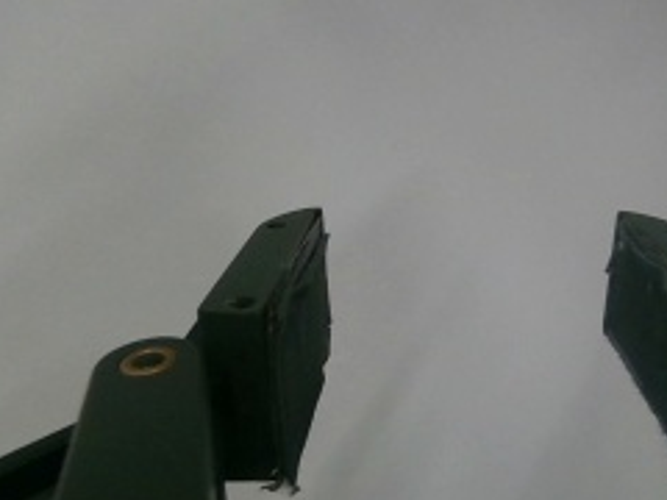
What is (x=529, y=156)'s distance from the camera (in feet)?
0.651

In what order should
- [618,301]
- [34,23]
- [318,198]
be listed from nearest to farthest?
[618,301]
[318,198]
[34,23]

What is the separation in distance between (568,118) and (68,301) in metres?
0.168

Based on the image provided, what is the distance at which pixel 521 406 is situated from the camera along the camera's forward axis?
0.170 meters

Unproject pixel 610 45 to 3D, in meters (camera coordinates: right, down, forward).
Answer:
(0.104, -0.077, 0.215)

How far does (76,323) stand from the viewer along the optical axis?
17.8 centimetres

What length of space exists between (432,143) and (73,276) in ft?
0.377

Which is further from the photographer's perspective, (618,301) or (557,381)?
(557,381)

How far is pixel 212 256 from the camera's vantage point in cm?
18.5

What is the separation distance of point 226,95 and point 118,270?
2.58 inches

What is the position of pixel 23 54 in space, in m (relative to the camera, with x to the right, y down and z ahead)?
(-0.096, -0.061, 0.209)

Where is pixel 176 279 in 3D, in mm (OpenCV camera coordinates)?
(-44, 9, 183)

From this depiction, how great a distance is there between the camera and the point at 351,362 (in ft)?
0.573

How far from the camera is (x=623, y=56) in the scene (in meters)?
0.214

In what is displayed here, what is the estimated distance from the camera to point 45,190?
19.2 cm

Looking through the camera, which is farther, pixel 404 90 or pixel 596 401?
pixel 404 90

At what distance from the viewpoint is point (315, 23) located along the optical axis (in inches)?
8.49

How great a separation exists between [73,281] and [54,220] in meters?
0.020

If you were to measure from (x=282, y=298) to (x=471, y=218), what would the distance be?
118 millimetres

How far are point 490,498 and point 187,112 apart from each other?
14.9 centimetres

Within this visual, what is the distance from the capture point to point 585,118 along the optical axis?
0.204 meters

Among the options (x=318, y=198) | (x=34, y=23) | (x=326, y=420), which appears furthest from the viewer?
(x=34, y=23)

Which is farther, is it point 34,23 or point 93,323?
point 34,23
